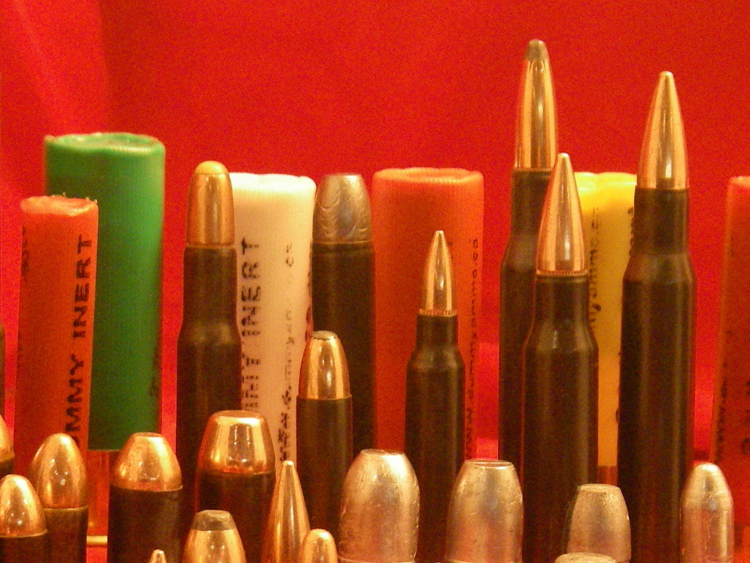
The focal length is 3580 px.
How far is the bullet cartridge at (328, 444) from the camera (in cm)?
54.0
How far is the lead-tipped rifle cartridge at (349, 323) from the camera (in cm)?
58.7
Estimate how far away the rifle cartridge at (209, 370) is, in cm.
57.4
